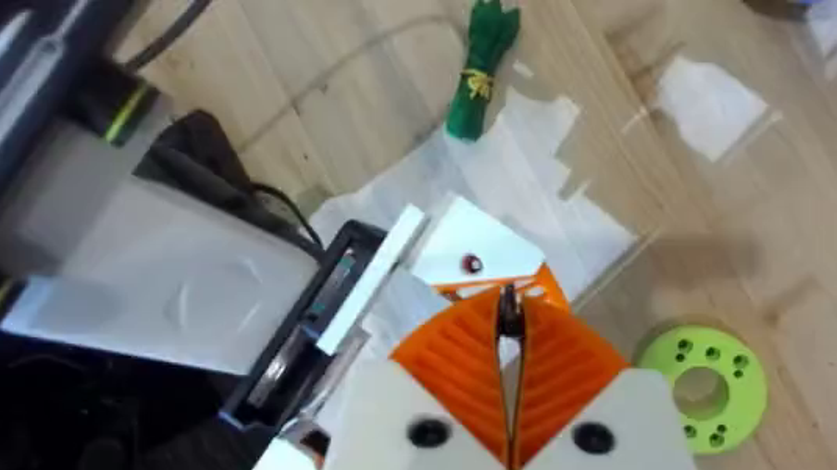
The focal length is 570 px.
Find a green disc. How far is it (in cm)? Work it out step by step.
Location: (697, 353)
Endpoints: (677, 328), (746, 438)
Apparent size = √((746 - 677)² + (438 - 328)²) = 130 px
Physical size ≈ 9.0 cm
Distance from the camera = focal length · physical size / apparent size = 570 · 9.0 / 130 = 39.5 cm
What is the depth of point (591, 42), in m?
0.41
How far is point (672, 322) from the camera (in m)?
0.41
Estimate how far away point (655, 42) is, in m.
0.41
